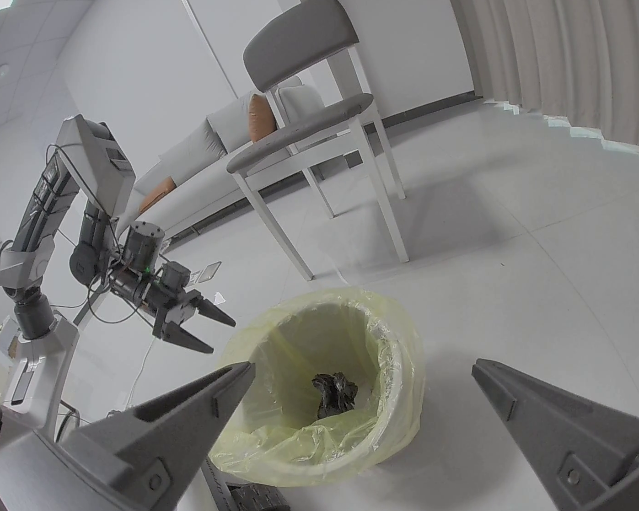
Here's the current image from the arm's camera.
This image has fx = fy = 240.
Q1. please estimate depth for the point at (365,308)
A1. 300 mm

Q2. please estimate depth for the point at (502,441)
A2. 247 mm

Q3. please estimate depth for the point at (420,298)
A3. 542 mm

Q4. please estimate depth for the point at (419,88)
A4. 1655 mm

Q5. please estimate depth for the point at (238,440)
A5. 230 mm

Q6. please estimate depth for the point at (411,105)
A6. 1772 mm

